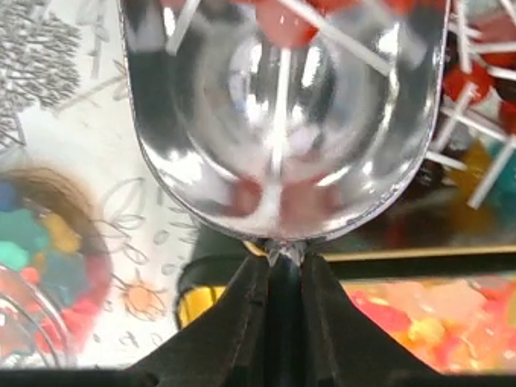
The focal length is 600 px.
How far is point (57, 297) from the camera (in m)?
0.212
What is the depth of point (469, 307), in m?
0.231
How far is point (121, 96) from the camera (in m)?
0.212
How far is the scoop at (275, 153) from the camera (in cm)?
12.6
